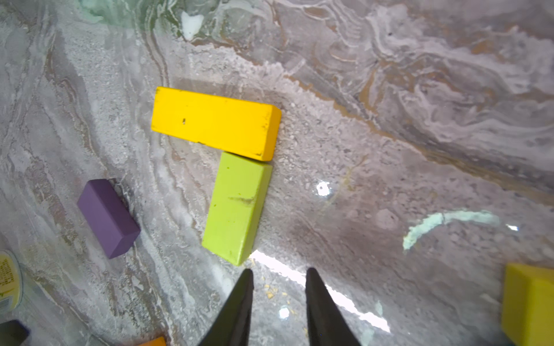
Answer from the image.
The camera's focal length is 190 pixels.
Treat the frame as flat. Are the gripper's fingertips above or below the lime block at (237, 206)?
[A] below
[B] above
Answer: [A] below
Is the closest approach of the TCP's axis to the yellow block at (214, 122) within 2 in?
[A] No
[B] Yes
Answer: [A] No
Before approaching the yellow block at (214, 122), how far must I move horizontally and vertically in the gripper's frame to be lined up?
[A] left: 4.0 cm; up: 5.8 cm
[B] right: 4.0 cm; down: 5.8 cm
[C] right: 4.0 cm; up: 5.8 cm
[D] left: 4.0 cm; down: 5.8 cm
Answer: [A] left: 4.0 cm; up: 5.8 cm
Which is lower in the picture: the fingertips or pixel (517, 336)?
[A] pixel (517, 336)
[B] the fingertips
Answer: [A] pixel (517, 336)
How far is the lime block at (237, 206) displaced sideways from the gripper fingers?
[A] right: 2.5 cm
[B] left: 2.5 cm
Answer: [B] left: 2.5 cm
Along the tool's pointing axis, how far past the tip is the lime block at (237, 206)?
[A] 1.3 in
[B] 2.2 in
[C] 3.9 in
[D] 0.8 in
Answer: [A] 1.3 in
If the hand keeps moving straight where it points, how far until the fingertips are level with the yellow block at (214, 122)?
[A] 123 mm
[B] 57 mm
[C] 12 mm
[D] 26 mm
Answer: [B] 57 mm
